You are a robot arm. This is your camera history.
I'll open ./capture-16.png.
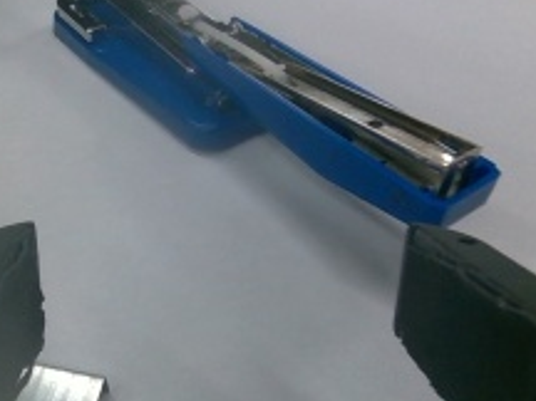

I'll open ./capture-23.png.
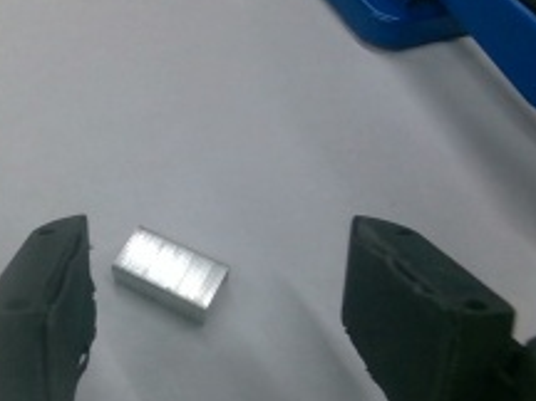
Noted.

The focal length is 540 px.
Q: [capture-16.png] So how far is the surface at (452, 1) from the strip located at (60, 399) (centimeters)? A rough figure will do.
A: 27 cm
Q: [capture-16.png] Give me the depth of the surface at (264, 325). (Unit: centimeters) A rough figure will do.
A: 15 cm
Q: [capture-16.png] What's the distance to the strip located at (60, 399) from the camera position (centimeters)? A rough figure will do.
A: 12 cm
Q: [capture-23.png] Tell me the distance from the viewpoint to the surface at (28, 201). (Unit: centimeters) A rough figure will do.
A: 13 cm
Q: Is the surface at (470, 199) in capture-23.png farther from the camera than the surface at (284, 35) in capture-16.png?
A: no
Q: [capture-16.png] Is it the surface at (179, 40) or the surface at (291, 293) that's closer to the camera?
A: the surface at (291, 293)
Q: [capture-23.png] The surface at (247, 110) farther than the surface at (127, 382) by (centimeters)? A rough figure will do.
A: 5 cm
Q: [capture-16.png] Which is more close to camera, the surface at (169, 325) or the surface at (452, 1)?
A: the surface at (169, 325)
